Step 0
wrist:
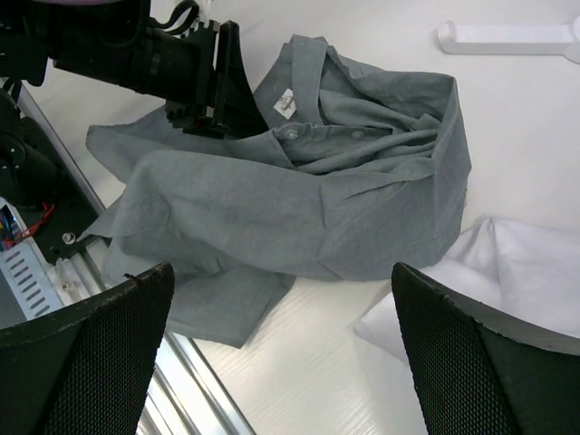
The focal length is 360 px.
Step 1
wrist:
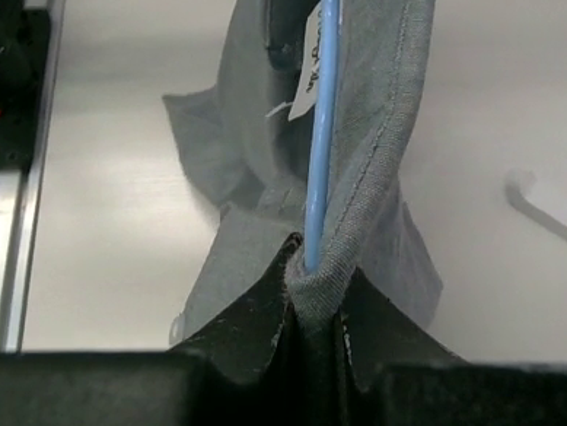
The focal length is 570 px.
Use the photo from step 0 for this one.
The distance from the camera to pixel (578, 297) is 12 inches.
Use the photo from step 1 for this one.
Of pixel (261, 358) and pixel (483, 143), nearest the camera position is pixel (261, 358).
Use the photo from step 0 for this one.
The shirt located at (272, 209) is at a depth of 12 inches.
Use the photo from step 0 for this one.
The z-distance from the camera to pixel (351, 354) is 14 inches.
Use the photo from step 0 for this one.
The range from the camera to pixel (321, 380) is 14 inches.
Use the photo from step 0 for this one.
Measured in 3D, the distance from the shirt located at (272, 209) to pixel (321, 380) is 7 inches.
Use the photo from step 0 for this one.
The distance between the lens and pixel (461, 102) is 17 inches.
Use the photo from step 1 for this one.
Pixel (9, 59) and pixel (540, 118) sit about 21 inches from each other.
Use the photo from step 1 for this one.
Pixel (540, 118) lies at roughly 23 inches from the camera.
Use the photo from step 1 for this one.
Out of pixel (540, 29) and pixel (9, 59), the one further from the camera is pixel (540, 29).
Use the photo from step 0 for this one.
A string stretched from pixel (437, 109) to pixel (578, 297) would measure 8 inches.
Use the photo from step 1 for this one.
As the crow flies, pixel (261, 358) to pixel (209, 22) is 24 inches.
